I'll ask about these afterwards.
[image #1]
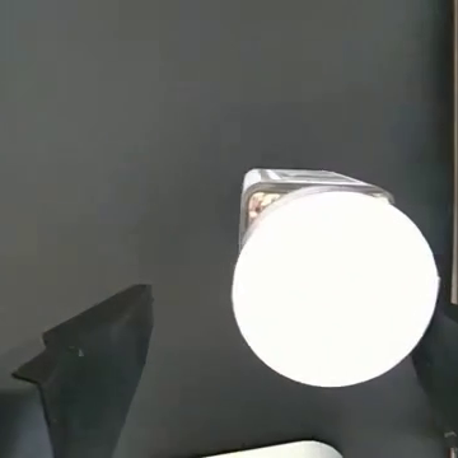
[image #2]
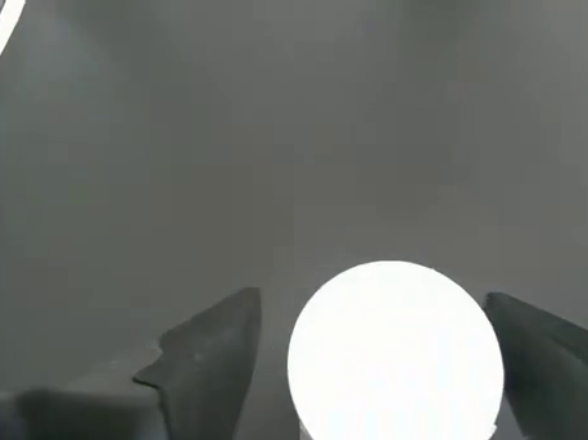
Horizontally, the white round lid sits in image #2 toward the right.
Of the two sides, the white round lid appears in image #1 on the right.
